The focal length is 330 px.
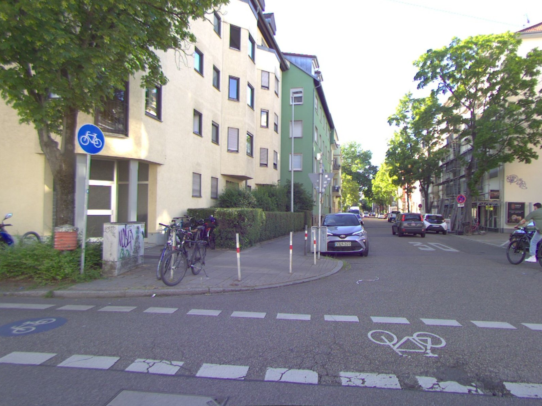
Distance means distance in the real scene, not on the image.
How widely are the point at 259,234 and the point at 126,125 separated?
21.5ft

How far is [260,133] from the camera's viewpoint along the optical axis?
24.0 meters

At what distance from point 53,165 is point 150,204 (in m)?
5.24

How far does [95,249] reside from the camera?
24.8ft

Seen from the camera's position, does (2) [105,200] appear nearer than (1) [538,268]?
No

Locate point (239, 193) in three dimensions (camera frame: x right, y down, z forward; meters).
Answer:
(-1.57, -0.46, 16.82)

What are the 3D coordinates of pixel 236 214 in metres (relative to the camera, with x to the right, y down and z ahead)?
(-1.20, 0.40, 11.63)

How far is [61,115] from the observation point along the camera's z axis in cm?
711

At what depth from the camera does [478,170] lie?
23.7m

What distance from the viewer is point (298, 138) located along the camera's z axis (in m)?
30.6

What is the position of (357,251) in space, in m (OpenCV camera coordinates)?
(3.12, 1.68, 11.84)

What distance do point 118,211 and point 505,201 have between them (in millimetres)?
26226

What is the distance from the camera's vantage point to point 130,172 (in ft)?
36.8

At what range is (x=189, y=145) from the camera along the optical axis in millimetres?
14805

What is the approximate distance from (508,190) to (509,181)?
0.65 m

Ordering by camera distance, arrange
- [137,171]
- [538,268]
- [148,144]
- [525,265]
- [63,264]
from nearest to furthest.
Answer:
[63,264] < [538,268] < [525,265] < [148,144] < [137,171]

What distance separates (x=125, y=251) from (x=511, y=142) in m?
23.9

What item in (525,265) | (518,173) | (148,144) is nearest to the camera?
(525,265)

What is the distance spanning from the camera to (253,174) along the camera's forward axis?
23632 mm

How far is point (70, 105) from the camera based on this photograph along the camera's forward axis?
7187 mm

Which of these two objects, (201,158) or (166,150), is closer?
(166,150)

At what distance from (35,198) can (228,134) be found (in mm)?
9697

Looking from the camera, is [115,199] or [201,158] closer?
[115,199]
